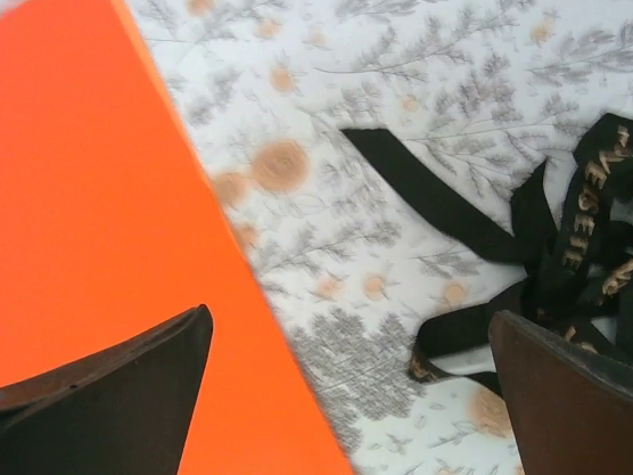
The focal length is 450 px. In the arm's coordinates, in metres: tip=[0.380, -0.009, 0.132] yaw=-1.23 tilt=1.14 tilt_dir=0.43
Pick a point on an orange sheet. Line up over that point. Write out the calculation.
Orange sheet: pixel (109, 239)
Spot straight below the gripper: (390, 347)
Offset right in the picture ≈ -0.193 m
Offset up in the picture ≈ 0.075 m
Picture right, in the arm's axes = (cos(yaw), sin(yaw)) = (cos(-1.23), sin(-1.23)) = (0.334, -0.942)
Picture up, in the arm's axes = (-sin(yaw), cos(yaw)) = (0.942, 0.334)
Move = offset right * picture right + offset up * picture up = -0.193 * (0.334, -0.942) + 0.075 * (0.942, 0.334) = (0.006, 0.207) m
Target = tip + move = (0.380, -0.009) + (0.006, 0.207) = (0.386, 0.198) m
Distance to move = sqrt(0.006^2 + 0.207^2) = 0.207 m
Lined up before the move (within 0.02 m)? 0.207 >= 0.02, so no
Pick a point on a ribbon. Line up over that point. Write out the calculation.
Ribbon: pixel (598, 265)
Spot straight below the gripper: (390, 347)
Offset right in the picture ≈ 0.114 m
Offset up in the picture ≈ 0.039 m
Picture right, in the arm's axes = (cos(yaw), sin(yaw)) = (cos(-1.23), sin(-1.23)) = (0.334, -0.942)
Picture up, in the arm's axes = (-sin(yaw), cos(yaw)) = (0.942, 0.334)
Move = offset right * picture right + offset up * picture up = 0.114 * (0.334, -0.942) + 0.039 * (0.942, 0.334) = (0.075, -0.094) m
Target = tip + move = (0.380, -0.009) + (0.075, -0.094) = (0.455, -0.103) m
Distance to move = sqrt(0.075^2 + (-0.094)^2) = 0.120 m
Lined up before the move (within 0.02 m)? 0.120 >= 0.02, so no
